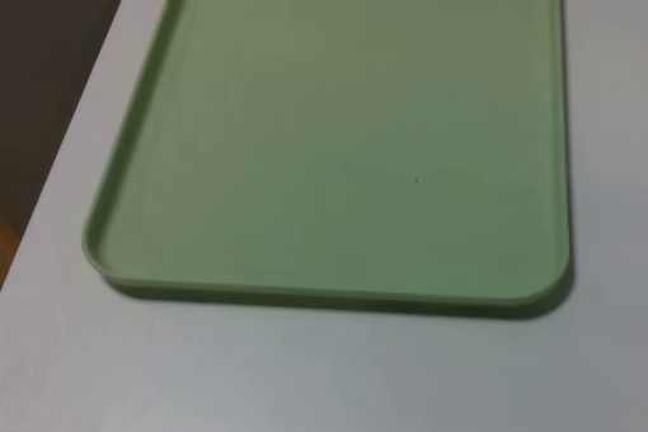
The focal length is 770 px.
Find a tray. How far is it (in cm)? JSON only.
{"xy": [320, 153], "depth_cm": 45.1}
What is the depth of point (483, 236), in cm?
42.0
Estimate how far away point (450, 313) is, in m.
0.397
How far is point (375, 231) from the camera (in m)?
0.422
